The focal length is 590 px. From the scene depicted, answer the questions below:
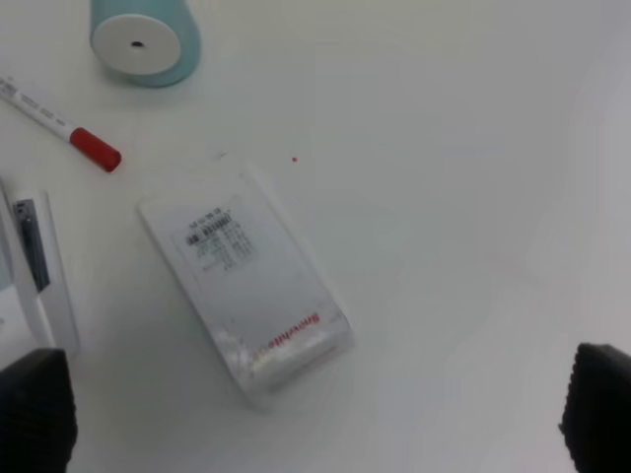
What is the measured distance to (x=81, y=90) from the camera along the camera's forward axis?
0.433 m

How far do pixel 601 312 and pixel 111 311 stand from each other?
281mm

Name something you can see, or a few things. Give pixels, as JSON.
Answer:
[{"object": "flat white rectangular box", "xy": [247, 287]}]

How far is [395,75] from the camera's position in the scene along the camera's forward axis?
0.392 metres

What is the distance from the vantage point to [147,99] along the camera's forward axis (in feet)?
1.359

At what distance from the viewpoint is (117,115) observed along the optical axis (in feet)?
1.352

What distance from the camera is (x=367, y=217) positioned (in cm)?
36.3

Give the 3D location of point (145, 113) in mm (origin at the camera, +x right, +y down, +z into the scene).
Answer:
(-115, -87, 409)

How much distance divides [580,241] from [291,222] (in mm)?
168

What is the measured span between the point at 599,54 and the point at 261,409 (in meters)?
0.298

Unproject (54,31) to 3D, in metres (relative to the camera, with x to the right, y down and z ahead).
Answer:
(-0.200, -0.162, 0.464)

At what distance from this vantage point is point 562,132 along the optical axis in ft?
1.195

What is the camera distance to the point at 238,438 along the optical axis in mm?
329

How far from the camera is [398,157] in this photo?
37.3cm

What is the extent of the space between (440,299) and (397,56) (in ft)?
0.543
